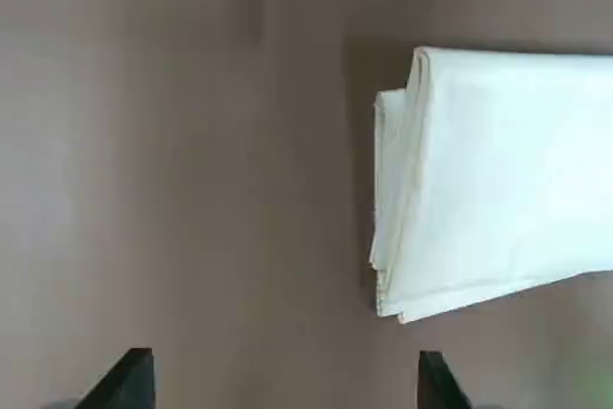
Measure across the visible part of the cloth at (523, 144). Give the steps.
Physical size: about 25.0 cm
Opposite edges: (516, 291), (528, 54)
Apparent size = sqrt((528 - 516)^2 + (291 - 54)^2) = 237 px
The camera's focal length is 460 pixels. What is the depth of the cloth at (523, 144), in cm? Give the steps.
Depth = focal length * physical size / apparent size = 460 * 25.0 / 237 = 48.5 cm
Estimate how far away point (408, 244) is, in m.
0.436
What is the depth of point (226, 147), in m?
0.367
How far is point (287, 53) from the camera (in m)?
0.362
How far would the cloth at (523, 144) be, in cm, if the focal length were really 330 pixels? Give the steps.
Depth = focal length * physical size / apparent size = 330 * 25.0 / 237 = 34.8 cm
